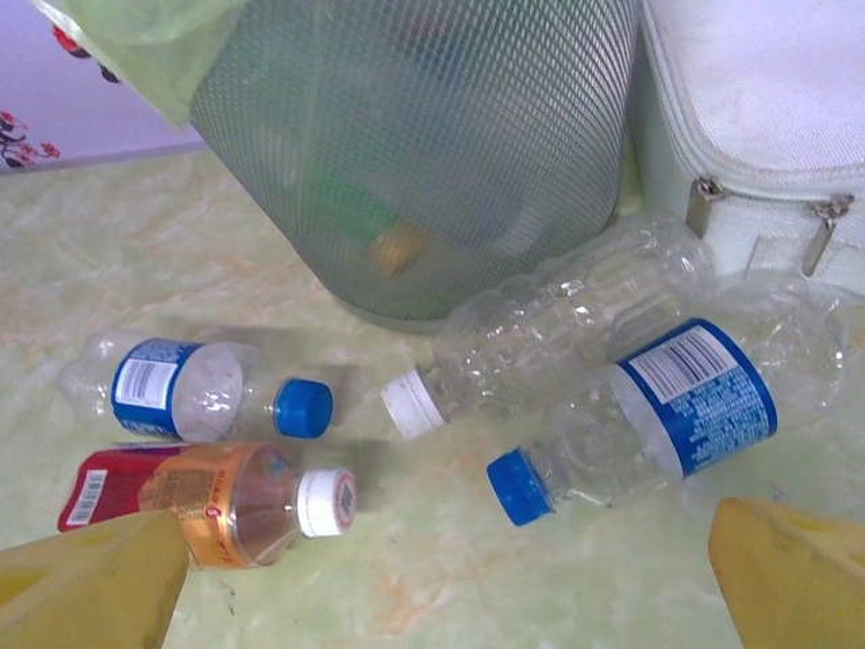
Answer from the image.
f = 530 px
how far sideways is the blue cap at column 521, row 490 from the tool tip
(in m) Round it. Estimate: 0.03 metres right.
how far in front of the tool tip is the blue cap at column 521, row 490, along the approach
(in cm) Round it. Approximately 10 centimetres.
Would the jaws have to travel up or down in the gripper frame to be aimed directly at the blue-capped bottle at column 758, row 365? It's down in the gripper's frame.
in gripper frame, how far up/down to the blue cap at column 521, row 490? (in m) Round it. Move 0.08 metres down.
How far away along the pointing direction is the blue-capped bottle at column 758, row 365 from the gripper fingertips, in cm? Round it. Looks like 11 centimetres.
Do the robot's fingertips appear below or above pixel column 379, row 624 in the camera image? The robot's fingertips appear above pixel column 379, row 624 in the camera image.
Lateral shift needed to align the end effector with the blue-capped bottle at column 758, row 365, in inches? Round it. 5 inches right or so.
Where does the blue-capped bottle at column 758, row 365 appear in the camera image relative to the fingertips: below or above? In the camera image, the blue-capped bottle at column 758, row 365 is above the fingertips.
